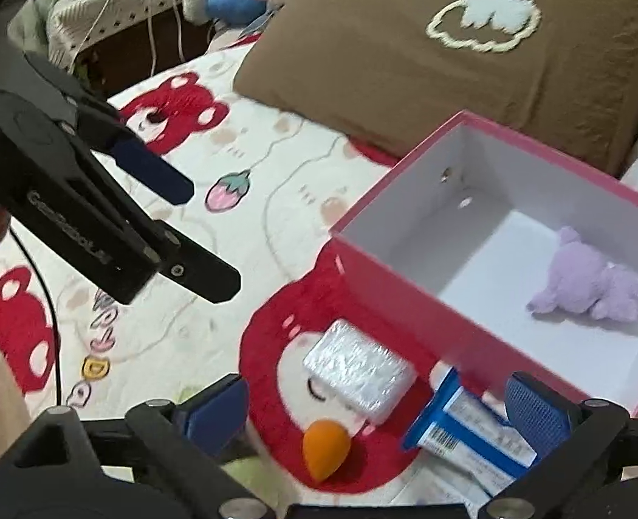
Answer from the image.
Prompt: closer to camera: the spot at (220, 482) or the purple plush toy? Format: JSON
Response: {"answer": "spot at (220, 482)"}

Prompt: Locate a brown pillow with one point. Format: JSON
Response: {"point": [437, 37]}

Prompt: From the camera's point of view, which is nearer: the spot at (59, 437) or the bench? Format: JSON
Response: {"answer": null}

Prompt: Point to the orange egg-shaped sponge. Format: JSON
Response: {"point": [325, 449]}

